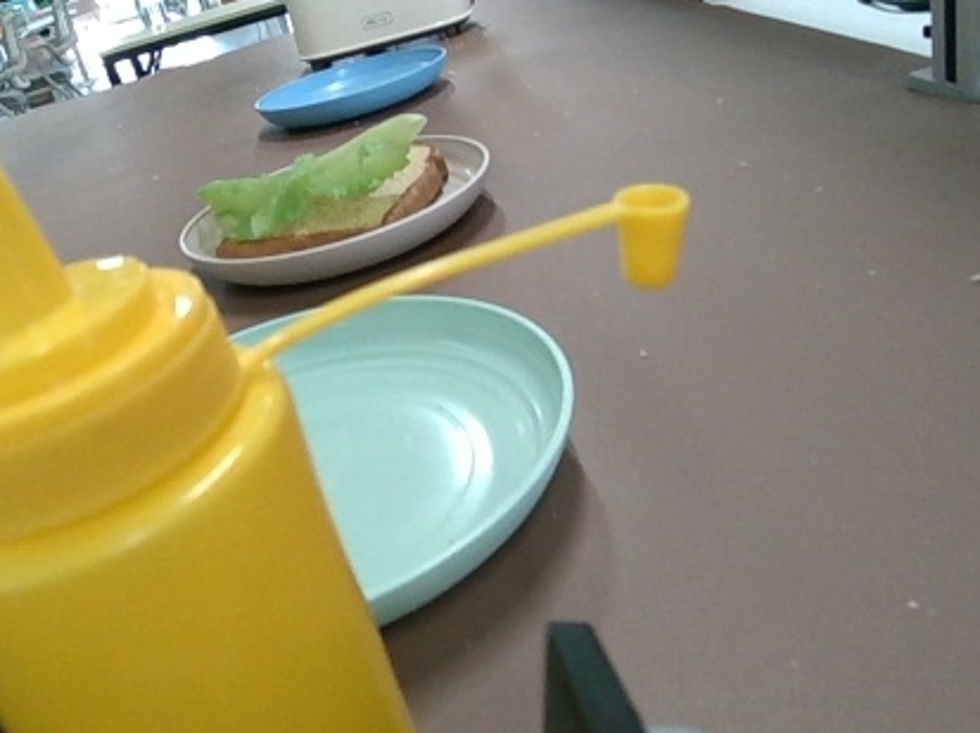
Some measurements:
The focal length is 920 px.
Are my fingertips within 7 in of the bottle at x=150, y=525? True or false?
True
